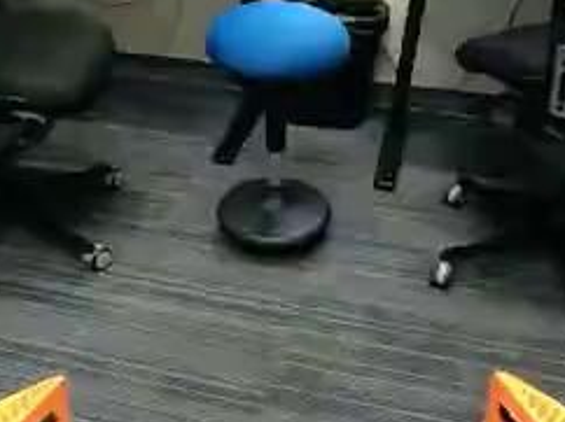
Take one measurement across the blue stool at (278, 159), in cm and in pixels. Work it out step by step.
Actual span ~ 60.3 cm
Endpoints: (278, 1), (278, 252)
Span in pixels = 252 - 1 = 251 px
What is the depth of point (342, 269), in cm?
149.5
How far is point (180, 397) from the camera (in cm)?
118.4
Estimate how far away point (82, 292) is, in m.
1.43
